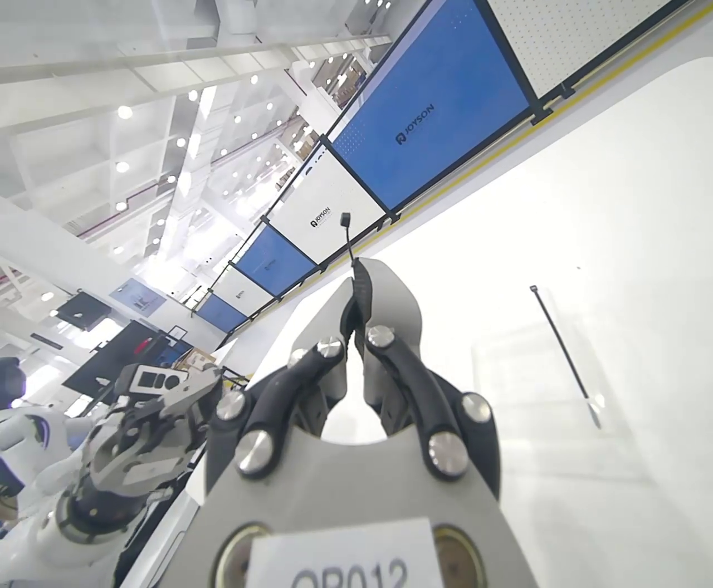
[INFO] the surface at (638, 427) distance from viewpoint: 6 inches
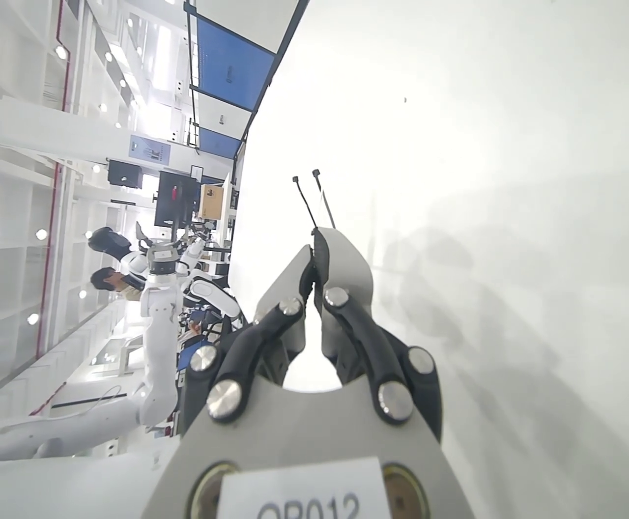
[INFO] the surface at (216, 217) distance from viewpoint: 77 inches
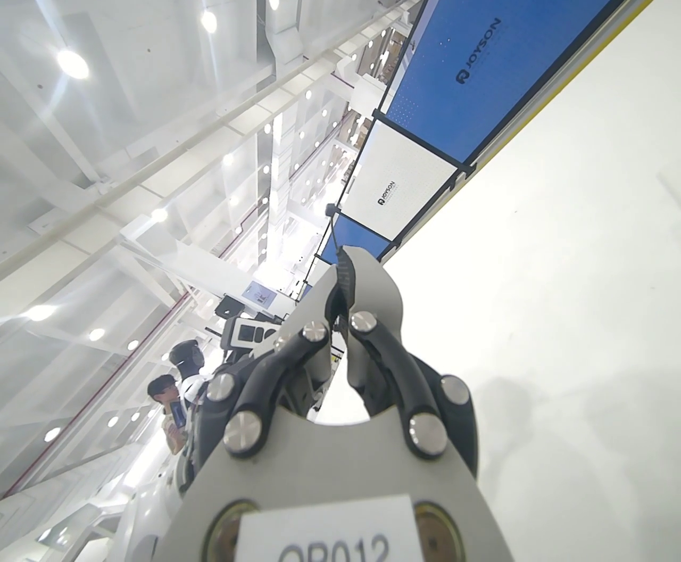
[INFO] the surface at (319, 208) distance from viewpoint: 378 inches
